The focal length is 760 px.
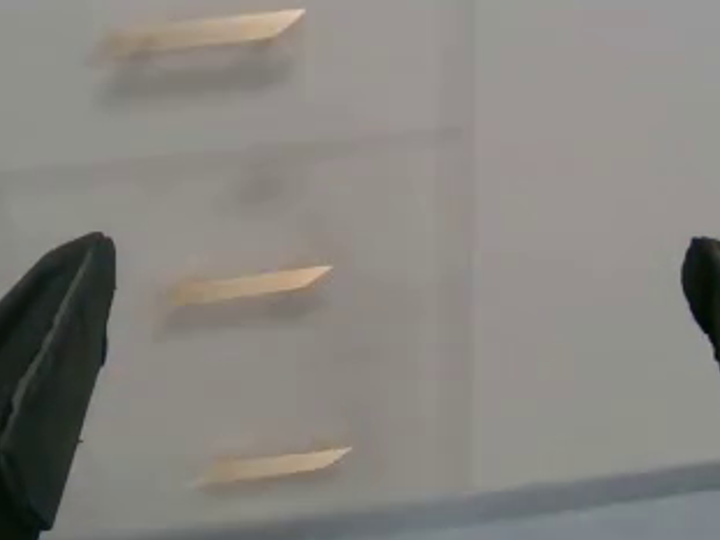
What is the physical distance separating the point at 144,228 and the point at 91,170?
71 mm

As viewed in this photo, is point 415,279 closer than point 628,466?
Yes

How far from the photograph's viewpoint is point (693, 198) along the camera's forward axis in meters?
0.776

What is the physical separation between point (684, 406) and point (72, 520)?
0.762m

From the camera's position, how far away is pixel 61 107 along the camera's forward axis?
0.626 metres

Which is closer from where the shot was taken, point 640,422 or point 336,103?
point 336,103

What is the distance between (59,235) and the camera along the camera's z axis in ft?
2.234

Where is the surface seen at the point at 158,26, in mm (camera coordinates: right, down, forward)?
(-162, -195, 605)

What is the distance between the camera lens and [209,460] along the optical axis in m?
0.868

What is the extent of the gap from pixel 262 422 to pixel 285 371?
77 millimetres

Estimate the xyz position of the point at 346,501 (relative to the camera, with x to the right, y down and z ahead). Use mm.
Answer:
(-18, 290, 945)

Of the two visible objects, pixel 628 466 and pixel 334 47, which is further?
pixel 628 466

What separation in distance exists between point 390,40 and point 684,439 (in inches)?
26.42

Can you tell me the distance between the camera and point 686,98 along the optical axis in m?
0.713

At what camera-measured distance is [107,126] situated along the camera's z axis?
2.101ft

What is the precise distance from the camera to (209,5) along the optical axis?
23.72 inches

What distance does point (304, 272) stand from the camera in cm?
74.7

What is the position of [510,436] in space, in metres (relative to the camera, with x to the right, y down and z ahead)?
(0.184, 0.204, 0.927)

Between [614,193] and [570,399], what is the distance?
0.911 feet

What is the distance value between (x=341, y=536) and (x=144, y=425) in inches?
12.72

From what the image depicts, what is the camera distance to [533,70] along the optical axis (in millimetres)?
677
